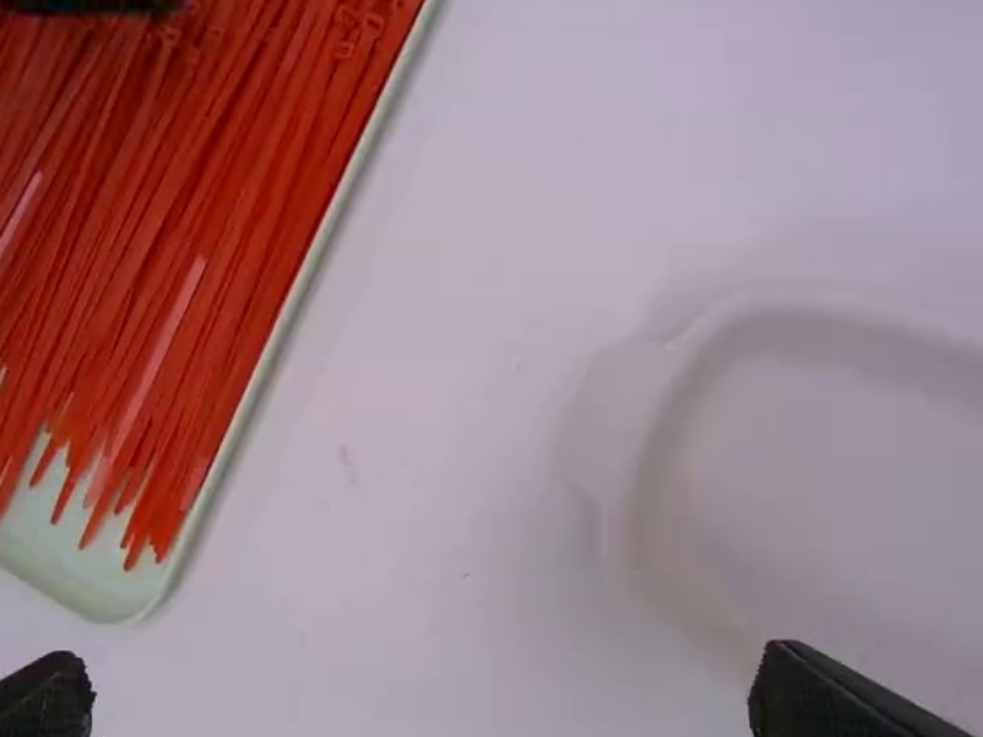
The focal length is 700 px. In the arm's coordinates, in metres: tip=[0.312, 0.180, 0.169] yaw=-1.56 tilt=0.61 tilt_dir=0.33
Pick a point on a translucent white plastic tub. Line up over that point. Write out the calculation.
Translucent white plastic tub: at (807, 460)
Going straight down, the gripper lands at: (531, 574)
Offset right in the picture ≈ 0.108 m
Offset up in the picture ≈ 0.044 m
Picture right, in the arm's axes = (cos(yaw), sin(yaw)) = (cos(-1.56), sin(-1.56)) = (0.011, -1.000)
Picture up, in the arm's axes = (-sin(yaw), cos(yaw)) = (1.000, 0.011)
Move = offset right · picture right + offset up · picture up = 0.108 · (0.011, -1.000) + 0.044 · (1.000, 0.011) = (0.045, -0.108) m
Target = tip + move = (0.312, 0.180) + (0.045, -0.108) = (0.357, 0.072) m
Length of the move = √(0.045² + (-0.108)²) = 0.117 m
Lined up before moving (within 0.02 m)? 0.117 ≥ 0.02, so no
